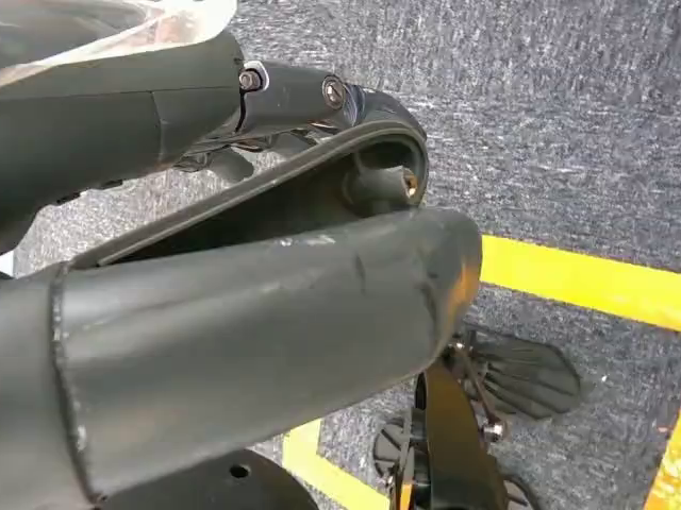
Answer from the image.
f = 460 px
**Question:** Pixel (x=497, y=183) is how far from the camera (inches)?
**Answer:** 20.4 inches.

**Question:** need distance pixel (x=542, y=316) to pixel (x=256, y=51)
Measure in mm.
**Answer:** 530 millimetres.

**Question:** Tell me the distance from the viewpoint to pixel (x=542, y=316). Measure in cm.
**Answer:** 50.4 centimetres.

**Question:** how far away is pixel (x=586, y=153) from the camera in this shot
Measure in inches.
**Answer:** 18.5 inches.

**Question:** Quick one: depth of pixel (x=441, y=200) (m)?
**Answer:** 0.558 metres.

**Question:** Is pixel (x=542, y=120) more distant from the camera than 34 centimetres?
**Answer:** Yes.

